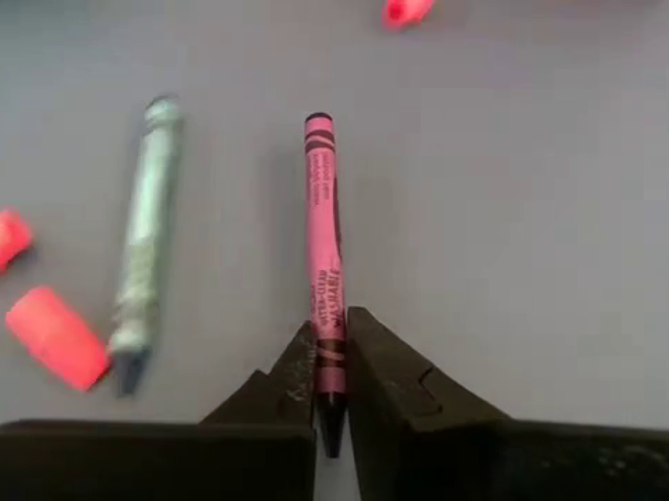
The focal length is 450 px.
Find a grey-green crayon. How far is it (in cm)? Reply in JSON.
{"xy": [140, 238], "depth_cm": 12.6}
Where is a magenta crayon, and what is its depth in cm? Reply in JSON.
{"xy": [322, 251], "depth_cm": 11.2}
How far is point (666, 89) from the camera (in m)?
0.17
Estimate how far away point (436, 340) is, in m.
0.12
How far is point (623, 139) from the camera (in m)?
0.15
